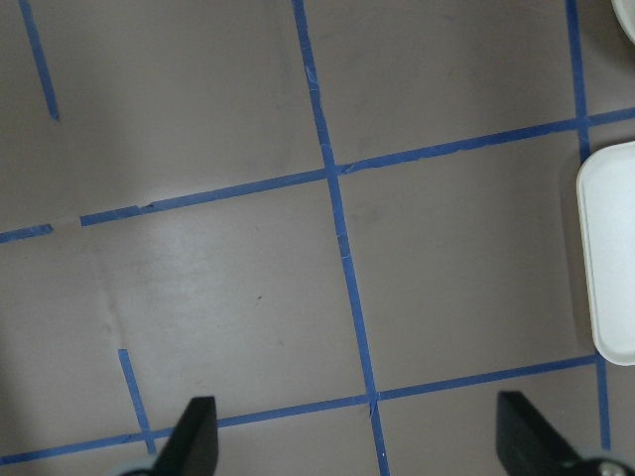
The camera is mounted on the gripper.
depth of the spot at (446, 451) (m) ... 0.50
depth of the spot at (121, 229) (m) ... 0.45
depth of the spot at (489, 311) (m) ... 0.47
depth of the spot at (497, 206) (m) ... 0.44
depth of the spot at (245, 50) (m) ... 0.42
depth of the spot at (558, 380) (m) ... 0.48
